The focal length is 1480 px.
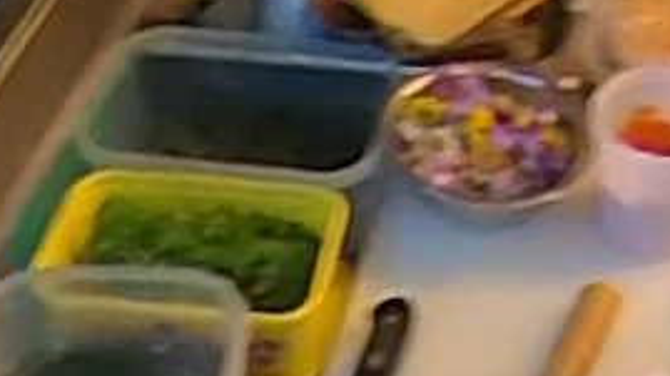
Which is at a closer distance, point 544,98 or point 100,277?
point 100,277

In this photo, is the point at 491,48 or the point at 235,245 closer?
the point at 235,245

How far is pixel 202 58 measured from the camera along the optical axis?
101.5 cm

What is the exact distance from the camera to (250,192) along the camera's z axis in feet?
3.03

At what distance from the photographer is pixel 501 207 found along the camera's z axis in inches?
35.61

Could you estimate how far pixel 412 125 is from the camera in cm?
93.4

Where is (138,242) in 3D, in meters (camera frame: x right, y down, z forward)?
(-0.119, 0.033, 0.924)

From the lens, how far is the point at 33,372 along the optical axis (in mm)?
852

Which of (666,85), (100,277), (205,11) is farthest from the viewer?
(205,11)

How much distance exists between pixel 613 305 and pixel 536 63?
19.2cm

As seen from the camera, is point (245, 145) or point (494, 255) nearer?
point (494, 255)

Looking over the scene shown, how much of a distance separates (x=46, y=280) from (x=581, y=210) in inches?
12.54

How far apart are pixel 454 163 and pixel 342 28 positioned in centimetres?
15.5

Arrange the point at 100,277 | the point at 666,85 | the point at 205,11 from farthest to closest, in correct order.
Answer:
the point at 205,11, the point at 666,85, the point at 100,277

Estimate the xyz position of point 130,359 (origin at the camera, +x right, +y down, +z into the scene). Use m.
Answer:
(-0.115, 0.097, 0.861)

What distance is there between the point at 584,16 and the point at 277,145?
22.8 centimetres

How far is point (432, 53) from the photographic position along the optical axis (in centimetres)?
95.6

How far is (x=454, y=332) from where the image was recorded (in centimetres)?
90.2

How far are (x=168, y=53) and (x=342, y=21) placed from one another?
0.12m

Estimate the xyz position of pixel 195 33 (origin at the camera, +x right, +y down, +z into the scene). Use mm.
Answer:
(-93, -104, 1005)

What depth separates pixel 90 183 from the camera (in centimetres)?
92.5

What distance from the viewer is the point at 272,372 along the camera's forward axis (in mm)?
872

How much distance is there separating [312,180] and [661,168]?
215 millimetres
